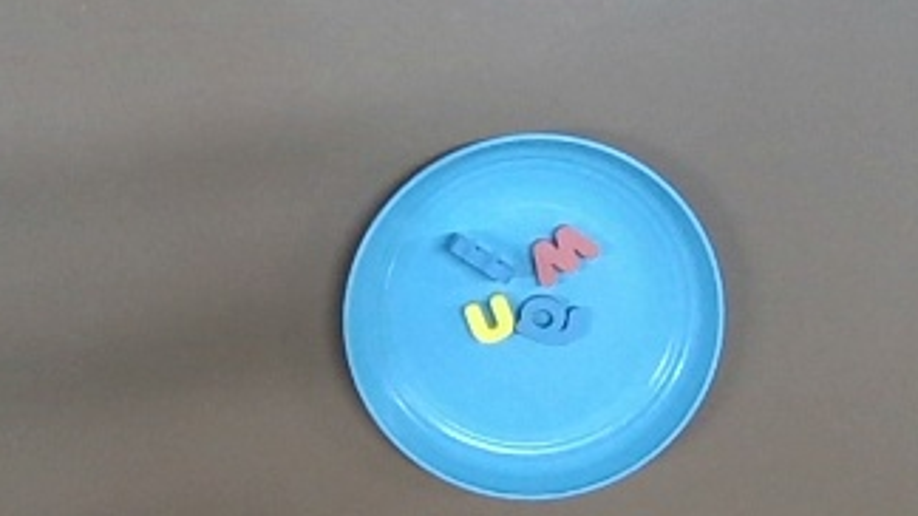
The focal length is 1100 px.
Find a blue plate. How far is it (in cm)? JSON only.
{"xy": [534, 304], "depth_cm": 58.5}
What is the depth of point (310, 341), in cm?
59.9
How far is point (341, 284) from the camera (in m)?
0.593
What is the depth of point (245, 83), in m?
0.573
